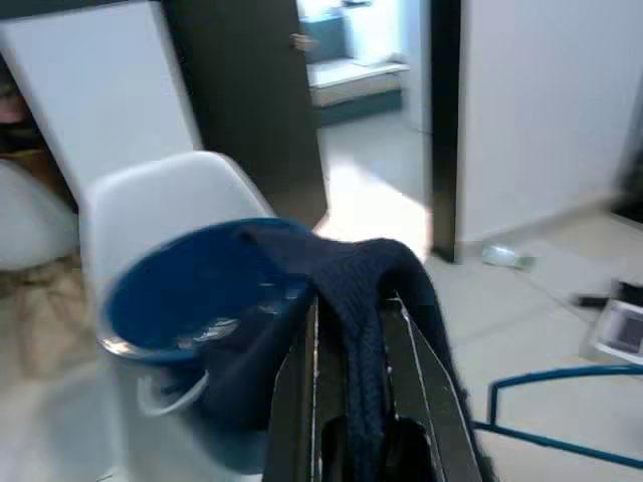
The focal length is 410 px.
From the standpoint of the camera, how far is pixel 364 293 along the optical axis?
0.079 metres

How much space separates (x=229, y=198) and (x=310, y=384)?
2.365 feet

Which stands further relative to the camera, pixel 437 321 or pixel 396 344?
pixel 437 321

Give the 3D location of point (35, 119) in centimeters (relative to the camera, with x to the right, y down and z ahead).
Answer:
(-63.0, -26.3, 89.0)

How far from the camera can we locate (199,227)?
2.463 ft

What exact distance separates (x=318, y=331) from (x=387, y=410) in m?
0.018

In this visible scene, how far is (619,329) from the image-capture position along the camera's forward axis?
1.121m

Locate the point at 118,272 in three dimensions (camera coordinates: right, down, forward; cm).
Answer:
(-33.2, 5.3, 65.7)

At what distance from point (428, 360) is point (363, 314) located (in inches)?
0.57

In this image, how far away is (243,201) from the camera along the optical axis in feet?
2.481

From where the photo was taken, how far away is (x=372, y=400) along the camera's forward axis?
0.068 m

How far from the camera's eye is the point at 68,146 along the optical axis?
0.928 metres

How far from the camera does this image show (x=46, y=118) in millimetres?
896

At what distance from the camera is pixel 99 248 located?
2.133 ft

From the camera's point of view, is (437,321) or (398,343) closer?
(398,343)

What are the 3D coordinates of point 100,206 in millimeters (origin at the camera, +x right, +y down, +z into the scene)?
(-369, -56, 674)

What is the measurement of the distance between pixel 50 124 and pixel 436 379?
3.538 ft

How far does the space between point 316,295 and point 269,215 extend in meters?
0.705

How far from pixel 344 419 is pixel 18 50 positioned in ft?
3.570

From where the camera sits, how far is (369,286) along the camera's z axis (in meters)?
0.080
